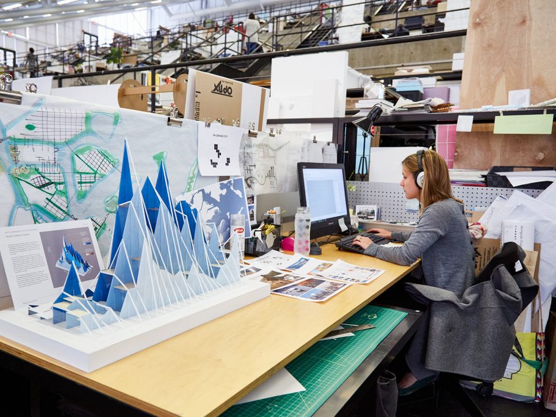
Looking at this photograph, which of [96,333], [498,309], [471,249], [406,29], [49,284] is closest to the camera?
[96,333]

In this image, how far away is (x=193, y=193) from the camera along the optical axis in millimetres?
1407

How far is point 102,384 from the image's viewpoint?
0.64 metres

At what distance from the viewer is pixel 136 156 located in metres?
1.20

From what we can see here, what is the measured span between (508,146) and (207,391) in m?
2.24

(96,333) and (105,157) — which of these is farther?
(105,157)

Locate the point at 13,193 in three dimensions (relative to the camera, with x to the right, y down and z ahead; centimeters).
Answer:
(-60, -3, 92)

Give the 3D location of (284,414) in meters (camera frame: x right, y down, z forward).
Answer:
(0.01, 0.38, 0.74)

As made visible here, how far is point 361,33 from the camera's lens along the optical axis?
8.90 metres

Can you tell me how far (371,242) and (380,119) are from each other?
84 cm

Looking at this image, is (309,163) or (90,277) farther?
(309,163)

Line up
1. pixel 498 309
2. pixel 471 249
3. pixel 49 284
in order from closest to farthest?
pixel 49 284 → pixel 498 309 → pixel 471 249

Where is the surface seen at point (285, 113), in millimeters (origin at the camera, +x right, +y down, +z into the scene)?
(48, -633, 2692)

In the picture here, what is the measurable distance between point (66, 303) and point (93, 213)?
338mm

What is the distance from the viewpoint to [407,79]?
462cm

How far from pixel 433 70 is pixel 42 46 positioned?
15.3 meters

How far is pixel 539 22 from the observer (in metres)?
2.18

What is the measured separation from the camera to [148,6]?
1161cm

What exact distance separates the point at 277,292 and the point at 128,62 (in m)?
13.6

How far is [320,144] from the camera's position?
2.25 meters

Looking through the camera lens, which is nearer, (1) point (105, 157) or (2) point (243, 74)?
(1) point (105, 157)

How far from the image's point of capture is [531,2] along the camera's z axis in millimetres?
2191

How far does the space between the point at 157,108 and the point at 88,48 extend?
10.2 metres
